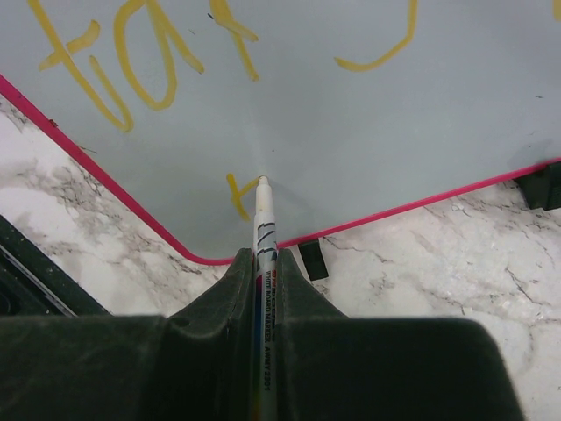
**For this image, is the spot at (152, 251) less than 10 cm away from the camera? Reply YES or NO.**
NO

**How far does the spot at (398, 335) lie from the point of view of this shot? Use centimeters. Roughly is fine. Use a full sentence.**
The range from the camera to the spot at (398, 335) is 3 cm.

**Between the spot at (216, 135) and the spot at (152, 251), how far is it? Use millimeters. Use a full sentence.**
The real-world distance between the spot at (152, 251) and the spot at (216, 135) is approximately 153 mm.

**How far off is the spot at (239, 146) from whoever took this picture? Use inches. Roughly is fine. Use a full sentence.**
The spot at (239, 146) sits 6 in from the camera.

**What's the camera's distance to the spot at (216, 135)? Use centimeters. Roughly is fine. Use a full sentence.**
The estimated depth of the spot at (216, 135) from the camera is 16 cm.

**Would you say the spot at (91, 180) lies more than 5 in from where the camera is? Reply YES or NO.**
YES

